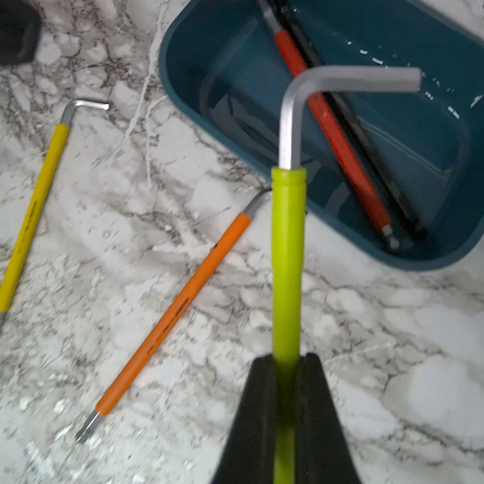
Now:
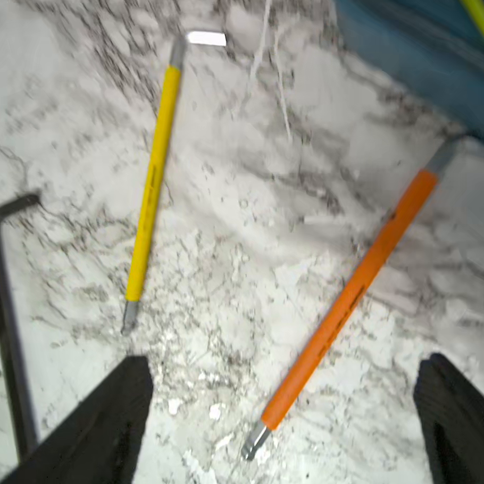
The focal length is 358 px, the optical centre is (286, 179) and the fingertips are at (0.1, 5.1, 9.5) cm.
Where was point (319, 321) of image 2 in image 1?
[153, 327]
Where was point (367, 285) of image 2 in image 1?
[191, 299]
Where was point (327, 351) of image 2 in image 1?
[157, 352]
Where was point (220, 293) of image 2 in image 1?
[77, 306]
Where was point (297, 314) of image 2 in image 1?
[137, 323]
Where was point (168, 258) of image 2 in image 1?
[38, 277]
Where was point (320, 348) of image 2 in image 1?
[148, 348]
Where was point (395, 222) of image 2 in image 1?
[217, 251]
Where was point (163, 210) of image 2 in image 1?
[38, 237]
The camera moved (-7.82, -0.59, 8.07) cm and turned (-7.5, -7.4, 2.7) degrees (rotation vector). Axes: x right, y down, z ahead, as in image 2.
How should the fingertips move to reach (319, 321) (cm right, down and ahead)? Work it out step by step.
In image 1: (153, 327)
Lens distortion: small
With the camera's turn undone = (153, 327) rotated by (7.5, 7.4, -2.7) degrees = (213, 275)
Shift in x = 213 - 319 = -106 px
Pixels from centre = 213 - 286 = -73 px
Depth = (focal length * move right - pixels from centre * move ahead) / shift = (358 * (-7.82) - (-73) * 8.07) / (-106) = (-2799.56 - (-589.11)) / (-106) = -2210.45 / (-106) = 20.9 cm
Right of the camera ≈ 2.0 cm
Down from the camera ≈ 7.7 cm
Offset = (right, down, depth) - fingertips = (2.0, 7.7, 20.9) - (0.1, 5.1, 9.5) = (1.9, 2.6, 11.4) cm
Would closing now pinch that exact spot? no
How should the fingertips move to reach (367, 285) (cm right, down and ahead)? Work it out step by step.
In image 1: (191, 299)
Lens distortion: small
With the camera's turn undone = (191, 299) rotated by (7.5, 7.4, -2.7) degrees = (246, 250)
Shift in x = 246 - 367 = -121 px
Pixels from centre = 246 - 286 = -40 px
Depth = (focal length * move right - pixels from centre * move ahead) / shift = (358 * (-7.82) - (-40) * 8.07) / (-121) = (-2799.56 - (-322.8)) / (-121) = -2476.76 / (-121) = 20.5 cm
Right of the camera ≈ 4.7 cm
Down from the camera ≈ 5.7 cm
Offset = (right, down, depth) - fingertips = (4.7, 5.7, 20.5) - (0.1, 5.1, 9.5) = (4.6, 0.6, 11.0) cm
Would closing now pinch that exact spot? no
